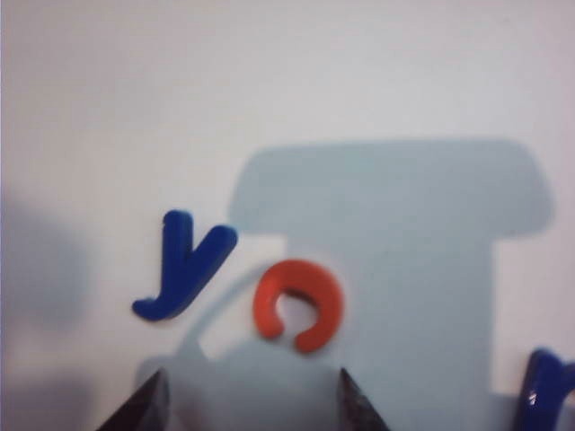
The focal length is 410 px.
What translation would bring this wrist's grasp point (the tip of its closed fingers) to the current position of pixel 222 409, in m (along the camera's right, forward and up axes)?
(-0.008, 0.000, -0.008)

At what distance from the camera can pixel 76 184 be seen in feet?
0.37

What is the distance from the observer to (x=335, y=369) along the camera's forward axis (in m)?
0.09

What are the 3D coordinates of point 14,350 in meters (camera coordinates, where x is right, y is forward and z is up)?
(-0.076, 0.112, -0.037)

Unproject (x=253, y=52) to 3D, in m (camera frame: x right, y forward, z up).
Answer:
(-0.010, 0.103, 0.041)

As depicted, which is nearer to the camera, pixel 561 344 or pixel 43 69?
pixel 561 344

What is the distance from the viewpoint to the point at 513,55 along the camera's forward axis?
0.287ft

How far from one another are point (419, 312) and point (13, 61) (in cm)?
13.3

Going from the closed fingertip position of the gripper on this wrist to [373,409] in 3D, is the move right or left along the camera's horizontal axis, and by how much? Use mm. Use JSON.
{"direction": "right", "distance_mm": 25}

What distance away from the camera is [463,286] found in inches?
3.38

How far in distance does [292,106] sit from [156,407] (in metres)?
0.07

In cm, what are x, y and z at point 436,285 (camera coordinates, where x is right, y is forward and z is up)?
(3.1, 8.7, -1.5)

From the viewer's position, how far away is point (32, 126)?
0.387 ft

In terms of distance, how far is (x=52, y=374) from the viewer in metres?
0.11

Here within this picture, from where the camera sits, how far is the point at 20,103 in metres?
0.12

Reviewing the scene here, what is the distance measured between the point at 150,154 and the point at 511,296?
9.1cm

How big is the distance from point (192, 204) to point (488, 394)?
0.08 meters

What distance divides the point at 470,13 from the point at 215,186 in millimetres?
70

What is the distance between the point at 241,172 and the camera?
0.10 m

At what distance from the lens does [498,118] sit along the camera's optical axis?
3.43 inches

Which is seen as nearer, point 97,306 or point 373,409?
point 373,409

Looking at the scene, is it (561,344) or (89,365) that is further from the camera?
(89,365)

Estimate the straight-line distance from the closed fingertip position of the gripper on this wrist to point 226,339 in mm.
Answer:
10
